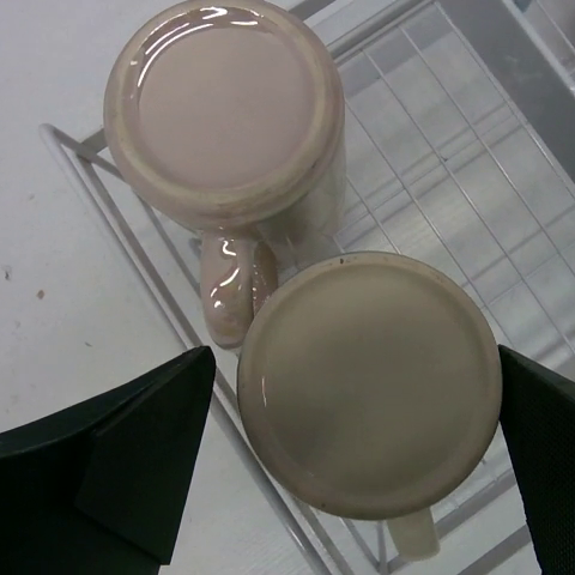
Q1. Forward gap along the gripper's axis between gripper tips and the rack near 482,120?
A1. 21.6 centimetres

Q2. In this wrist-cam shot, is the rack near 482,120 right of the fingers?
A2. yes

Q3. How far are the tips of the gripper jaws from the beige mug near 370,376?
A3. 2.4 centimetres

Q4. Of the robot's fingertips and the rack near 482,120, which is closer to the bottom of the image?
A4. the robot's fingertips

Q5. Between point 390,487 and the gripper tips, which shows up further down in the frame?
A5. point 390,487

